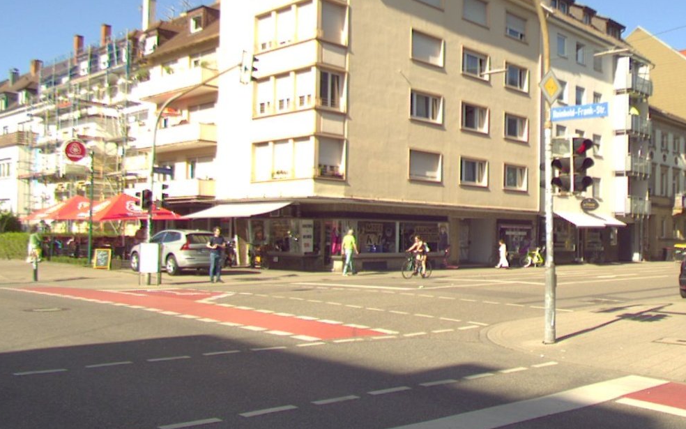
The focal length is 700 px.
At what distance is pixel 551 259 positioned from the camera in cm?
3916

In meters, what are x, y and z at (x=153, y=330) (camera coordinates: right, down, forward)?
(-2.91, 1.77, 11.63)

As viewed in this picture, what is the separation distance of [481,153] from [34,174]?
35.4 m

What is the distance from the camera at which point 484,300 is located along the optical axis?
17.7 metres

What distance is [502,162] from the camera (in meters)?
36.9

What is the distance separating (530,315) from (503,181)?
76.4 feet

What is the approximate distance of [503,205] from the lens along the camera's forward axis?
3696 centimetres

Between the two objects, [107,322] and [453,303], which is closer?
[107,322]

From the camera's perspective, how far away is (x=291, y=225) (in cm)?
3066

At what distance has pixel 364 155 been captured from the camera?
30.3 metres

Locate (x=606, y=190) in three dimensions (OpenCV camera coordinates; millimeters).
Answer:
(17674, -1581, 44549)

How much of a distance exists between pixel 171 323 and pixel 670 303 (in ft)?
42.6

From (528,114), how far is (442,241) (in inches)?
411

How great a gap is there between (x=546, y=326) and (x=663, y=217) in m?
43.0

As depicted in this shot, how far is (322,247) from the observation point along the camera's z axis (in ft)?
101

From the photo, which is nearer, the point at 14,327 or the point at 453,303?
the point at 14,327

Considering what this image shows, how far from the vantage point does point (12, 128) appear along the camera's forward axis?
2379 inches

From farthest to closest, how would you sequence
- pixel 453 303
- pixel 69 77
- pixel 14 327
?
pixel 69 77 > pixel 453 303 > pixel 14 327

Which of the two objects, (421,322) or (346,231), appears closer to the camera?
(421,322)

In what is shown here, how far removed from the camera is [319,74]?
28.9m

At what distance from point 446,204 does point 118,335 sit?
958 inches

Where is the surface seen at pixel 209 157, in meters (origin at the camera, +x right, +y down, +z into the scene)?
(-6.78, -2.87, 38.02)

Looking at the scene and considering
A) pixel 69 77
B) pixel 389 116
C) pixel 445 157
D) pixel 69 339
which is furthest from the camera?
pixel 69 77
